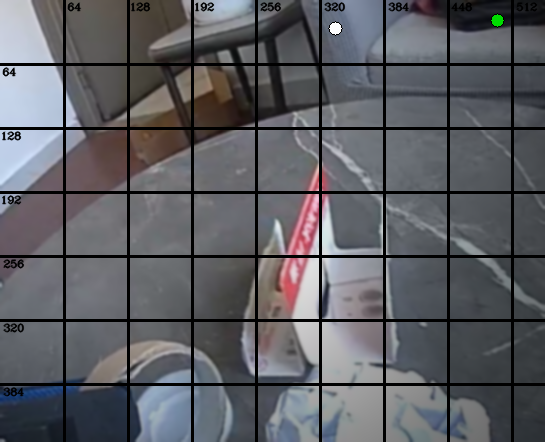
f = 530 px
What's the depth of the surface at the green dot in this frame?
It's about 102.2 centimeters away.
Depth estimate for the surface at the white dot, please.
Its depth is about 100.0 centimeters.
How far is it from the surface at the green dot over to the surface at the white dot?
Roughly 36.0 centimeters.
